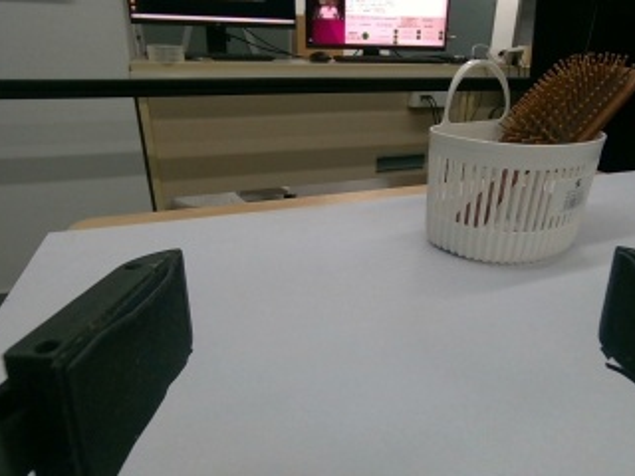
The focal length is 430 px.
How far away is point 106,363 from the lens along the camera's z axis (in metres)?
0.065

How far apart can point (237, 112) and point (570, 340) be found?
1317mm

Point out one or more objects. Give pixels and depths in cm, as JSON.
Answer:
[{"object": "small white slotted basket", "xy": [510, 203], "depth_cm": 32.4}, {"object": "wooden desk", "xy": [274, 119], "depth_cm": 146.2}, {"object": "brown wooden hairbrush", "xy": [568, 96], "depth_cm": 37.5}]

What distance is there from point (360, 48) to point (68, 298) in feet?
5.548

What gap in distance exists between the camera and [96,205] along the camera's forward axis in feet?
4.461

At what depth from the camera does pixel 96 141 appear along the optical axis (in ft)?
4.276

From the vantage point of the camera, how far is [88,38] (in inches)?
47.01

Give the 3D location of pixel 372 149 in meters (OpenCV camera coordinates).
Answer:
(0.209, -0.335, 1.622)

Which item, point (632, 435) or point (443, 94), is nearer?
point (632, 435)

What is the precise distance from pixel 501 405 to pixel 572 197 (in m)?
0.201

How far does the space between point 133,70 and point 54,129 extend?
0.911ft

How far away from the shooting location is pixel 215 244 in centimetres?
39.4

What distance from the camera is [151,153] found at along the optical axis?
1378 mm

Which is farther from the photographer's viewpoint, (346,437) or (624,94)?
(624,94)

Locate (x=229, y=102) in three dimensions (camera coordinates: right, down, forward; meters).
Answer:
(-0.278, -0.433, 1.392)

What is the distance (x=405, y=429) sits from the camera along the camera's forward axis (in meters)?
0.198

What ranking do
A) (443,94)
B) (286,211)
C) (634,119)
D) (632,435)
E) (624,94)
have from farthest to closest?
(443,94)
(634,119)
(286,211)
(624,94)
(632,435)

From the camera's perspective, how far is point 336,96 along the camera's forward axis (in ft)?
4.909
